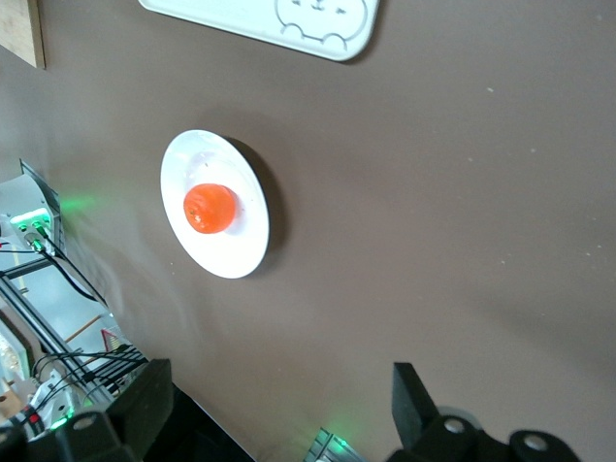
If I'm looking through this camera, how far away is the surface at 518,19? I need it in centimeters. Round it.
30 centimeters.
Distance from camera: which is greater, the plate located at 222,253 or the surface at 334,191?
The plate located at 222,253.
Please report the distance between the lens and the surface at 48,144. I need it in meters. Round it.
0.87 meters.
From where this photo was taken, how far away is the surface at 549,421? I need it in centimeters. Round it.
39 centimeters.
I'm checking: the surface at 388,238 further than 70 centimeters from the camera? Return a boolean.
False
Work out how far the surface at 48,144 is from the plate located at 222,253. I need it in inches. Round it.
23 inches.
